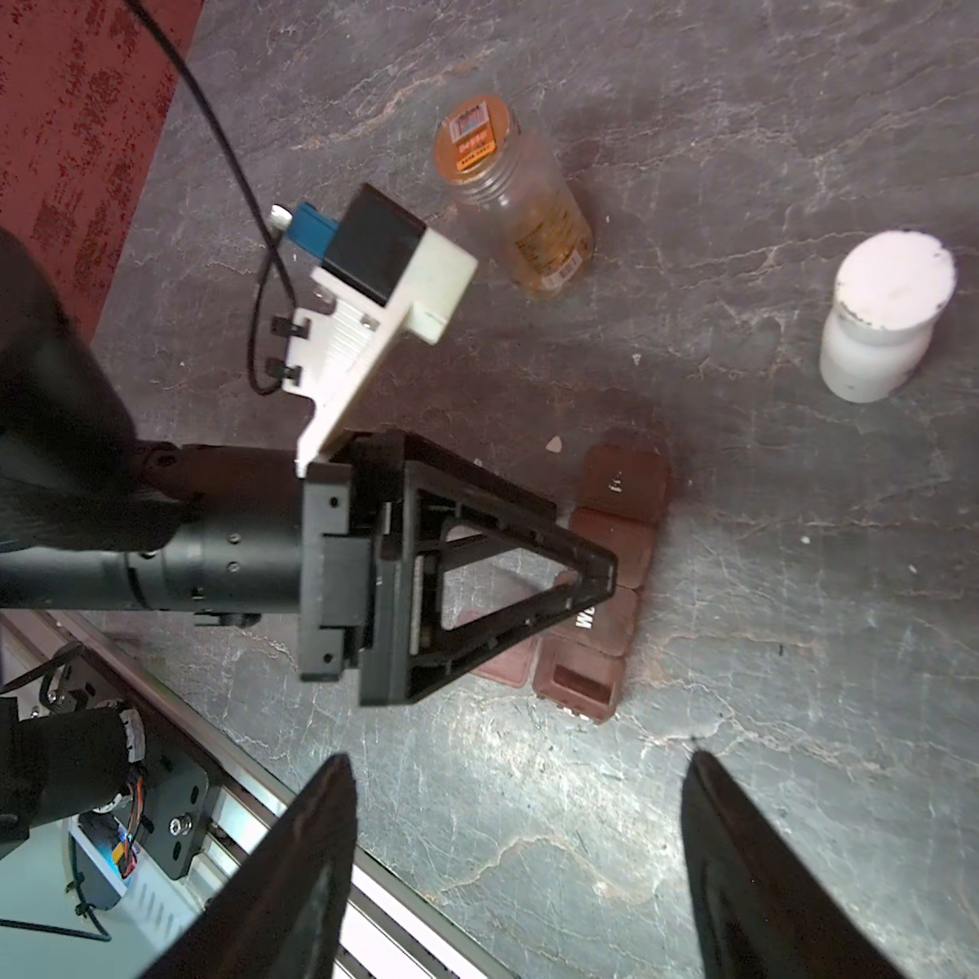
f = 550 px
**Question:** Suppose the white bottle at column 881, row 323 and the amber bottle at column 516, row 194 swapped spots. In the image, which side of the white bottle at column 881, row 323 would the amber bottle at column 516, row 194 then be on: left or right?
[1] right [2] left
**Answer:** 1

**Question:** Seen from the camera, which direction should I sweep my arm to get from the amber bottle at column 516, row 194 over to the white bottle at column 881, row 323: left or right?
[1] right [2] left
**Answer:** 1

